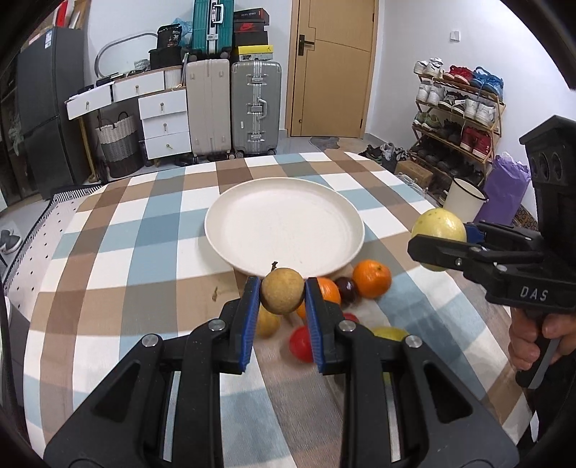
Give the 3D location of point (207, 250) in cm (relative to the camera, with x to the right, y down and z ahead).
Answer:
(-11.6, 3.8, 33.1)

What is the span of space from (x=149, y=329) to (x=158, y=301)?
43 mm

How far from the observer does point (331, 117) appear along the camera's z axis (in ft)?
8.262

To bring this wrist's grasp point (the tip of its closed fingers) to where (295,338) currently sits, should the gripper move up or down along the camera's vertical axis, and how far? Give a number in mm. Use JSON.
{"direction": "down", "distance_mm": 77}

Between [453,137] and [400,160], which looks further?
[400,160]

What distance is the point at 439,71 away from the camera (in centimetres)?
118.8

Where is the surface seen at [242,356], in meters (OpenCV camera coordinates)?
(-0.014, 0.045, 0.066)

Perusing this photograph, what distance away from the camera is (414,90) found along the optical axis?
5.822 feet

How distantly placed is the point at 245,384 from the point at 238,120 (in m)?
1.861

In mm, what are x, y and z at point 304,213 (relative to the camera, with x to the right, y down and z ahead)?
(41, -23, 401)

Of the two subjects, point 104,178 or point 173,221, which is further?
point 104,178

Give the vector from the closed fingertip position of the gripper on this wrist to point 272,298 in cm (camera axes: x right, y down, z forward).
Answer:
(-0.5, 0.2, -2.3)

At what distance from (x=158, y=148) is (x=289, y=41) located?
1.793m

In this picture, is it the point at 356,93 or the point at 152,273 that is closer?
the point at 152,273

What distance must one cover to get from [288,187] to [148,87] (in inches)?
69.31

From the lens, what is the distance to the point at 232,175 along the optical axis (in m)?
0.523

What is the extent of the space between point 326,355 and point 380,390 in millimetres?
24

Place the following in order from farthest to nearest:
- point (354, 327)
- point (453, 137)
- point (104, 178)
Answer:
point (104, 178), point (453, 137), point (354, 327)

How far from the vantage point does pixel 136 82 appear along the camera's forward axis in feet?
4.071

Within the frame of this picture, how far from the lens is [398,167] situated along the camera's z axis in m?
1.766

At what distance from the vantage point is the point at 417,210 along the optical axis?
45.9 centimetres

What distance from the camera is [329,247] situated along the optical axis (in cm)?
34.3

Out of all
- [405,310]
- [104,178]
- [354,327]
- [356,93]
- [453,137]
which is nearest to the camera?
[354,327]

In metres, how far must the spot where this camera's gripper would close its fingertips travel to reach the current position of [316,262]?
0.195

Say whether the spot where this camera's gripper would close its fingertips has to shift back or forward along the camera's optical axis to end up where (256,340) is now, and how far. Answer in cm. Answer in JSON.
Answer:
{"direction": "forward", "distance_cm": 9.4}

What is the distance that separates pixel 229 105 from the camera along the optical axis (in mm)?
1610

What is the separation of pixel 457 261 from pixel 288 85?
2606 millimetres
